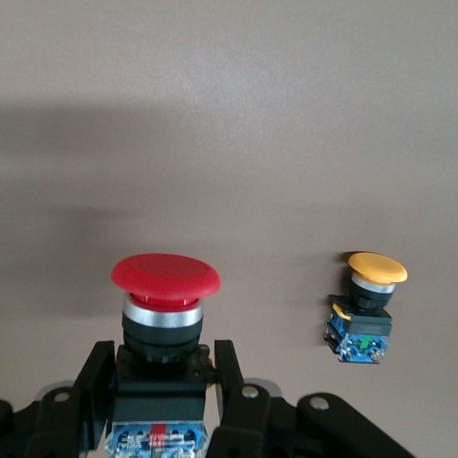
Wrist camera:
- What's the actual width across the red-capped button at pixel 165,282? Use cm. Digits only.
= 3.6
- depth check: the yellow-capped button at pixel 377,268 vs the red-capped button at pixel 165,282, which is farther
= yellow-capped button
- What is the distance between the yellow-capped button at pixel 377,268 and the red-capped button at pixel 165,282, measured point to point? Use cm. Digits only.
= 19.1
